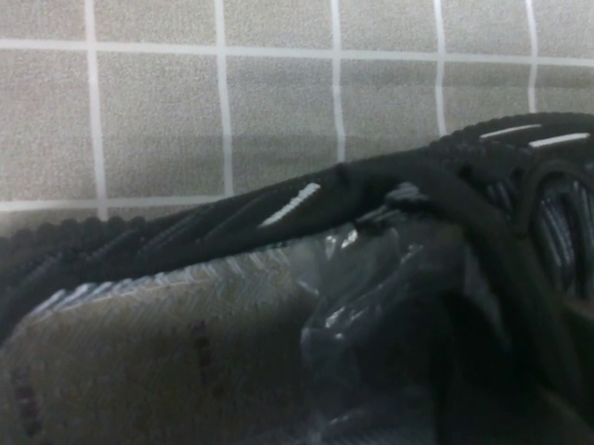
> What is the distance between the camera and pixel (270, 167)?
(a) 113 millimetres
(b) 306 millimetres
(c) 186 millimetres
c
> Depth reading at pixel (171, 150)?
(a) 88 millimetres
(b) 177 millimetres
b
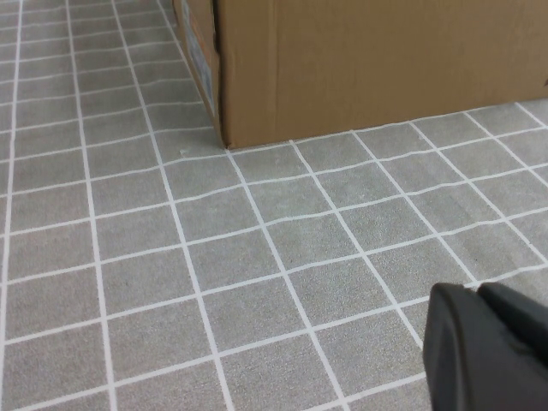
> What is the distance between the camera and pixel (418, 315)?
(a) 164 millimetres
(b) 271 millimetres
b
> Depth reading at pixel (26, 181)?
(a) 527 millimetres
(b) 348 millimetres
b
